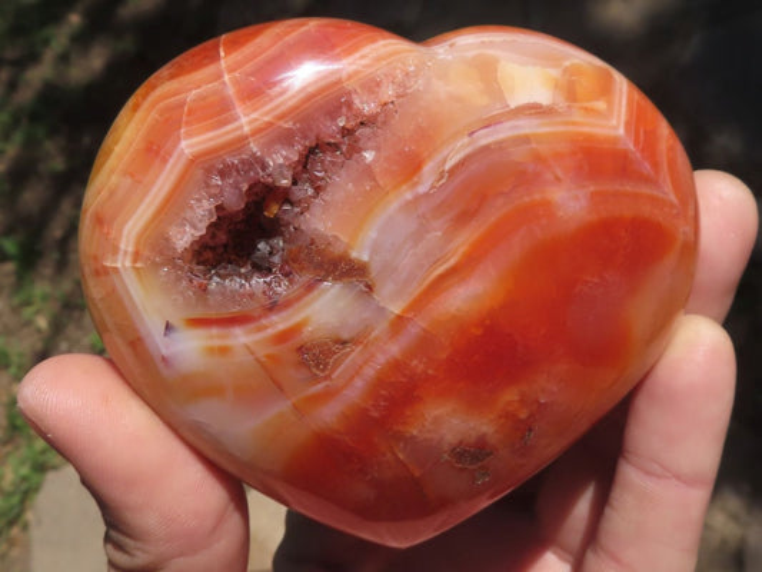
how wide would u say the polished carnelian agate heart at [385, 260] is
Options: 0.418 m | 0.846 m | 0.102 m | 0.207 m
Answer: 0.102 m
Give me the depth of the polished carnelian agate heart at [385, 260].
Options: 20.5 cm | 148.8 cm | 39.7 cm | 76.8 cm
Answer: 20.5 cm
